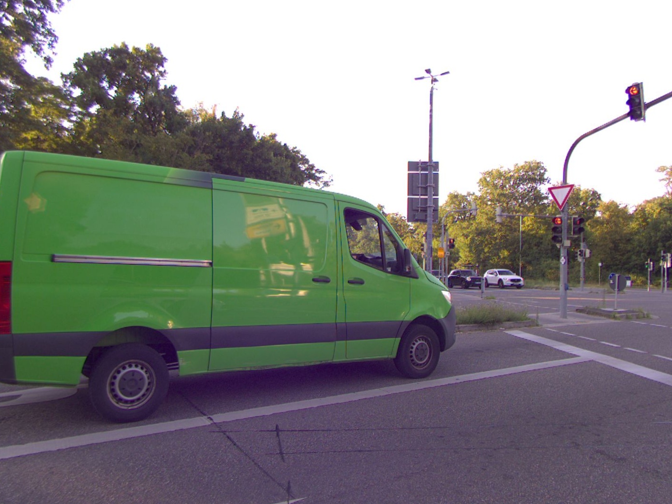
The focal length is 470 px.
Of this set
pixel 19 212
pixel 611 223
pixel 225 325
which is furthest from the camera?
pixel 611 223

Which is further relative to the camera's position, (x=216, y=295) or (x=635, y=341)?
(x=635, y=341)

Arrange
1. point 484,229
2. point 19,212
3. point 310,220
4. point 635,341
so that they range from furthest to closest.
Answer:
1. point 484,229
2. point 635,341
3. point 310,220
4. point 19,212

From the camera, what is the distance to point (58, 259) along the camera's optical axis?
3.84 meters

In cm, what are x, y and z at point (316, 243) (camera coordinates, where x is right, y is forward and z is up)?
(-24, 540, 10)

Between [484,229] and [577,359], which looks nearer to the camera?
[577,359]

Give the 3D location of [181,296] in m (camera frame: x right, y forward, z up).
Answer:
(-1.50, 4.40, -0.41)

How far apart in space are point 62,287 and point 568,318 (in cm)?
1323

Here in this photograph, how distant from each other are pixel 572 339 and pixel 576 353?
1.71 m

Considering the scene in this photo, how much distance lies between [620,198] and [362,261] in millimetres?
73407

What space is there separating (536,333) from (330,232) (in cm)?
678

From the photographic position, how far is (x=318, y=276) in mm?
5303

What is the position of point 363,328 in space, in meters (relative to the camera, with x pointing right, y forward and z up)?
(0.32, 5.67, -0.89)

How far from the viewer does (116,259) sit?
4099mm

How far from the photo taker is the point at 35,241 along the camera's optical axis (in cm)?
378

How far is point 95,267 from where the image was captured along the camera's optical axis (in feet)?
13.1

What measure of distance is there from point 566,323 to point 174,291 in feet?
35.7

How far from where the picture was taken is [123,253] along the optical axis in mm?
4125

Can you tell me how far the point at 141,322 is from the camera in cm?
418

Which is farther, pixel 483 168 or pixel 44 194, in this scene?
pixel 483 168

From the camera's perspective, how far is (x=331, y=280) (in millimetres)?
5434

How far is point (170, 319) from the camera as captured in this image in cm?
436

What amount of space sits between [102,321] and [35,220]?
0.99 metres
